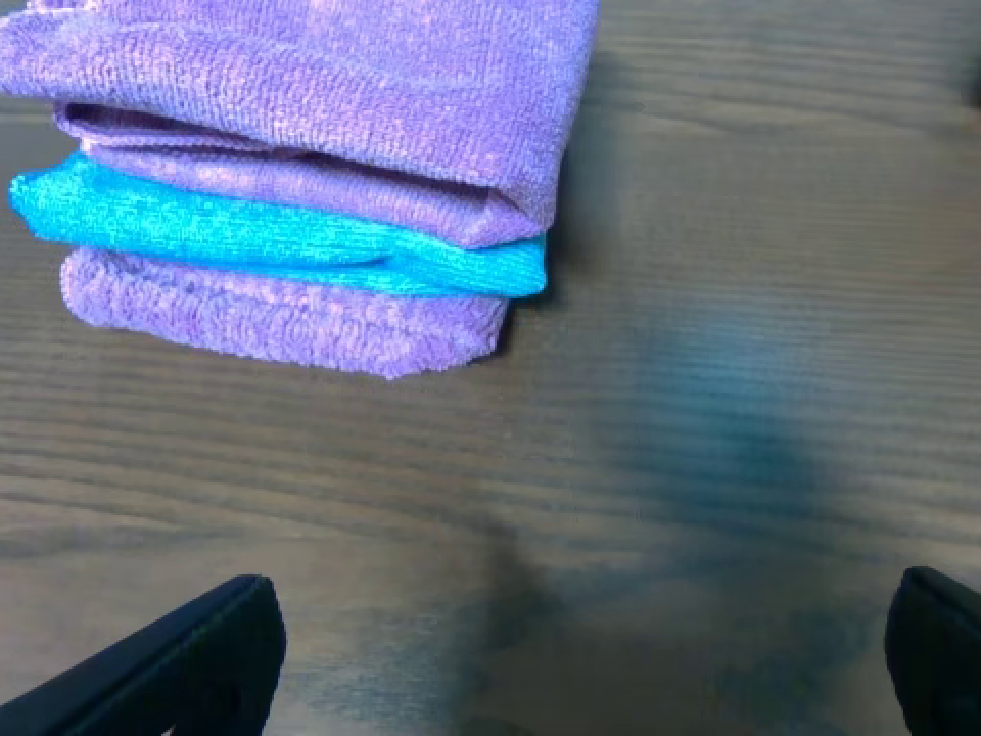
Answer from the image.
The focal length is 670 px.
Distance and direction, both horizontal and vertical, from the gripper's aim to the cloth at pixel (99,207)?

Left: 13.7 centimetres, then up: 3.1 centimetres

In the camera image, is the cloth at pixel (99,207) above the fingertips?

Yes

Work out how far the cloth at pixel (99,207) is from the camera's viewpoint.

19.1 centimetres

